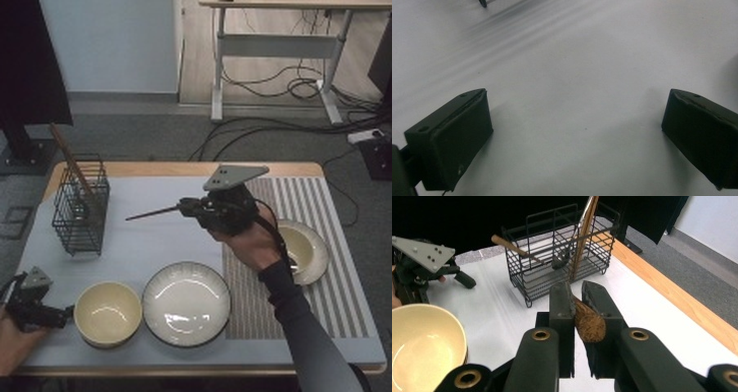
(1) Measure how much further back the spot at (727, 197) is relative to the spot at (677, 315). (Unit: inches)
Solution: 39.4 inches.
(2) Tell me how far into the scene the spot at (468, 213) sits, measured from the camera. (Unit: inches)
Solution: Approximately 42.4 inches.
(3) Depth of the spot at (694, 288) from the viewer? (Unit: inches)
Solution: 57.4 inches from the camera.
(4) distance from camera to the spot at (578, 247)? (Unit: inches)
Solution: The depth is 17.1 inches.
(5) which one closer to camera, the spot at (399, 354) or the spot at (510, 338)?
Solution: It's the spot at (399, 354).
